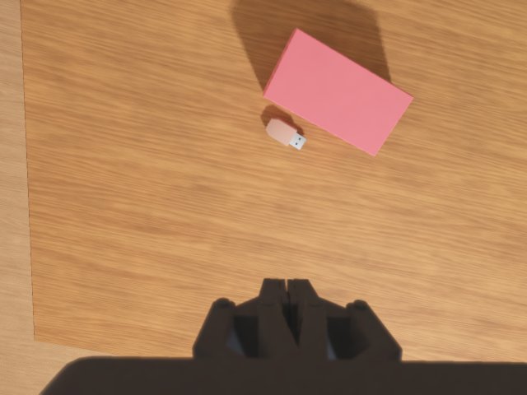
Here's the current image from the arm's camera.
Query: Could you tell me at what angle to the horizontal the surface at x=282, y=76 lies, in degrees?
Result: 0°
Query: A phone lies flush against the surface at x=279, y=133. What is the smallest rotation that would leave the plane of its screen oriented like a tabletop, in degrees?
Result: 0°
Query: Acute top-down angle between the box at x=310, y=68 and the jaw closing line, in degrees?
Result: 26°
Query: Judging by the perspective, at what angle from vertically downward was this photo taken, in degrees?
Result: 22°
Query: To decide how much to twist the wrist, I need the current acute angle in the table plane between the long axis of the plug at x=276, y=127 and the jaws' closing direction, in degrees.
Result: 30°
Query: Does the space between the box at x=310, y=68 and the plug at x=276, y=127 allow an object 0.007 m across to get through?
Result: Yes
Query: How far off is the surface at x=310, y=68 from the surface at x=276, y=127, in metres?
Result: 0.064 m
